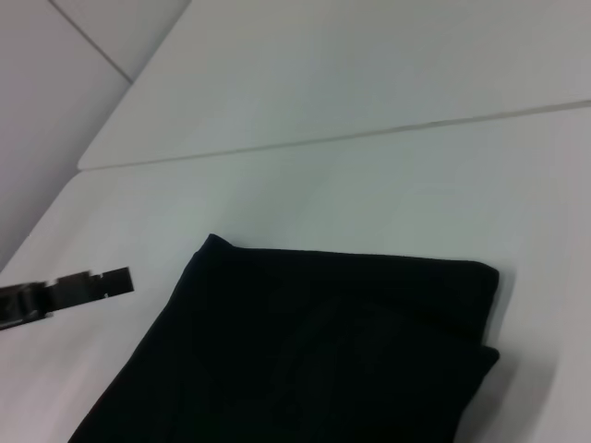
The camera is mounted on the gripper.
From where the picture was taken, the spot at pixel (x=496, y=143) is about 37.6 centimetres away.
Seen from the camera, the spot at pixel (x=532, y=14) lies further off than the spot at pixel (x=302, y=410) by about 11.6 centimetres.
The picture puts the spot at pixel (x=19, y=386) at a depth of 54.5 centimetres.
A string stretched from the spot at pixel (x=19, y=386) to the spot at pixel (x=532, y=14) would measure 56.1 centimetres.
